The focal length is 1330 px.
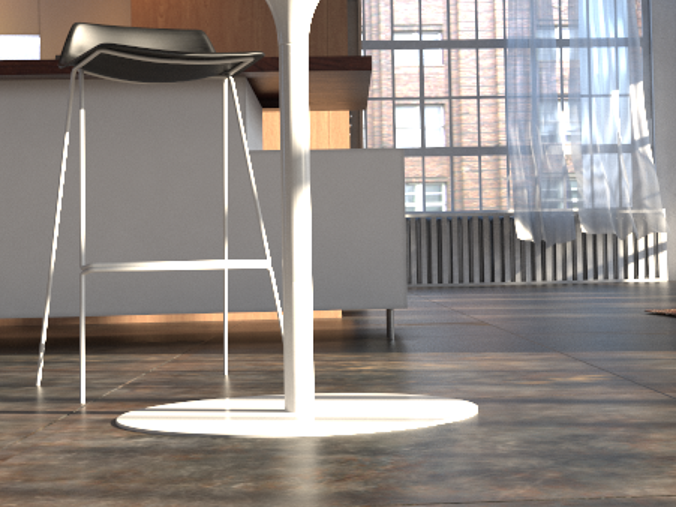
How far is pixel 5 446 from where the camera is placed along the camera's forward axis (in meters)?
2.03

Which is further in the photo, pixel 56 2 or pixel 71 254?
pixel 56 2

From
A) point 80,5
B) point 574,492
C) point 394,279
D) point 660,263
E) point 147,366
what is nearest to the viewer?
point 574,492

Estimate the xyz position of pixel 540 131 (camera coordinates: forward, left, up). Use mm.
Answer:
(15763, -2428, 1466)

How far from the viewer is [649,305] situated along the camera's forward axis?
24.2 ft

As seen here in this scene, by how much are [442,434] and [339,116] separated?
4765 mm

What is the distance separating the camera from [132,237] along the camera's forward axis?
14.9 ft

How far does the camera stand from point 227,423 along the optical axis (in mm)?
2175

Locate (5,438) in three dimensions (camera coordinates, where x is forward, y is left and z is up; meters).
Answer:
(2.12, 0.51, -0.29)

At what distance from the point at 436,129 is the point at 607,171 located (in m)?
2.11

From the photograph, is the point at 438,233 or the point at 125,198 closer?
the point at 125,198

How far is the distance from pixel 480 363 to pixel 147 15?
12.6ft

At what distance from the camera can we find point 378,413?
2258 mm

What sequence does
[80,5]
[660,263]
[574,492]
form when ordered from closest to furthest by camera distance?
[574,492] → [80,5] → [660,263]

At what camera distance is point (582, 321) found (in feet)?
18.3

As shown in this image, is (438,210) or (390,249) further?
(438,210)

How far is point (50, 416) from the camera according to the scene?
7.97 ft

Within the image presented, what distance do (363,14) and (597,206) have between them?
3669mm

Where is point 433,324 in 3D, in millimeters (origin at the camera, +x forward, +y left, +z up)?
(5649, -410, -302)

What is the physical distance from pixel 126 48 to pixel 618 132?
1346cm

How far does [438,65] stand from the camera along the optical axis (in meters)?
15.9

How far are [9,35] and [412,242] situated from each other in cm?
884

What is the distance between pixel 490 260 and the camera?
51.3ft
